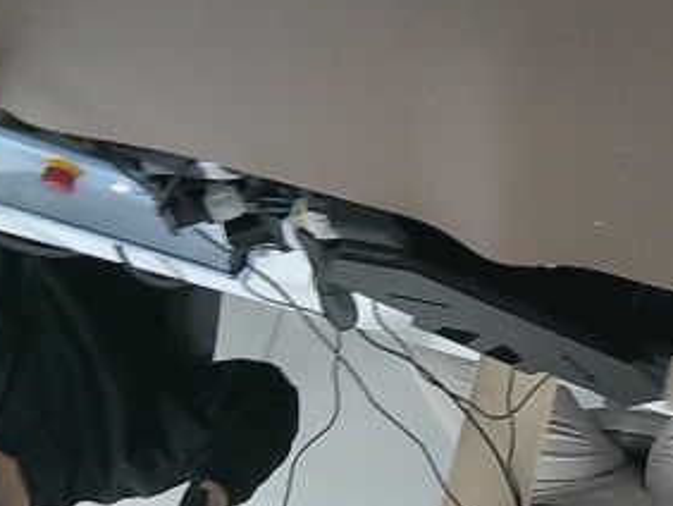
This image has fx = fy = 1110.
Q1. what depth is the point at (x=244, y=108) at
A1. Approx. 0.608 m

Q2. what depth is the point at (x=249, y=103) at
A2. Approx. 0.600 m

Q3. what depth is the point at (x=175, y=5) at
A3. Approx. 0.524 m

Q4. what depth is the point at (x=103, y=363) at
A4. Approx. 1.820 m

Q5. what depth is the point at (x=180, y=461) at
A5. Approx. 1.862 m

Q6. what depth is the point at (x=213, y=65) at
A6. Approx. 0.570 m

